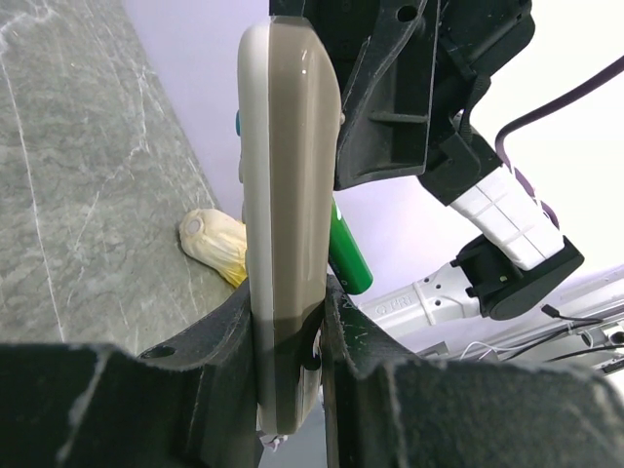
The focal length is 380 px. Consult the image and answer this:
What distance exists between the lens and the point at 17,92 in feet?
1.207

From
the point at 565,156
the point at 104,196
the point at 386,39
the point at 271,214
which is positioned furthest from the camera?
the point at 565,156

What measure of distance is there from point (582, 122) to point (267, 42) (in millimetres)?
859

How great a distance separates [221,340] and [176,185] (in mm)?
578

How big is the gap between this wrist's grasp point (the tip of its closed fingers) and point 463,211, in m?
0.245

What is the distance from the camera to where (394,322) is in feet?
1.608

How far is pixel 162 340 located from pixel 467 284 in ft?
1.205

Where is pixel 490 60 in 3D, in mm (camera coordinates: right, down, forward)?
(119, -116, 250)

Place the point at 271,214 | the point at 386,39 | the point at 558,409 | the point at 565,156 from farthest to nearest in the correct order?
the point at 565,156, the point at 386,39, the point at 271,214, the point at 558,409

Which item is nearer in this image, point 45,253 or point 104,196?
point 45,253

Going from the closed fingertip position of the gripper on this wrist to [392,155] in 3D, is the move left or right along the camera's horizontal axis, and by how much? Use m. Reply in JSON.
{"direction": "right", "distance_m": 0.043}

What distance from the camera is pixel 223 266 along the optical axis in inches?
23.13

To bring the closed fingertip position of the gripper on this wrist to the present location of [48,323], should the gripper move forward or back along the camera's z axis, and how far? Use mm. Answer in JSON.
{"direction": "forward", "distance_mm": 149}

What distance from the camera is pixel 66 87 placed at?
44.4 centimetres

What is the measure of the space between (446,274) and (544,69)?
1.543ft

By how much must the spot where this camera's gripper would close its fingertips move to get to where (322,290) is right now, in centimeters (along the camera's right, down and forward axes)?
(0.9, -0.3, -4.4)

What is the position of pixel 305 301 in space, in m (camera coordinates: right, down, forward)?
(-0.001, 0.017, 0.101)

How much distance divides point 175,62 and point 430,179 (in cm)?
66.4

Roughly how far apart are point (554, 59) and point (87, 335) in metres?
0.823

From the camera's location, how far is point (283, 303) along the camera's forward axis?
98mm

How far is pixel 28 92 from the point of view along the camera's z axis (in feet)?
1.254

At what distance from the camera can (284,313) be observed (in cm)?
9.9

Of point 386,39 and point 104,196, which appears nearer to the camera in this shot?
point 386,39

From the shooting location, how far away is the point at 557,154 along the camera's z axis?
2.433 feet

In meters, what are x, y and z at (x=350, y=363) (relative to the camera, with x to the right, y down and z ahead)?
(0.007, 0.022, 0.066)

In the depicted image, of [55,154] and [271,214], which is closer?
[271,214]

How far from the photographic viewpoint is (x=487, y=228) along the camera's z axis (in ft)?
1.222
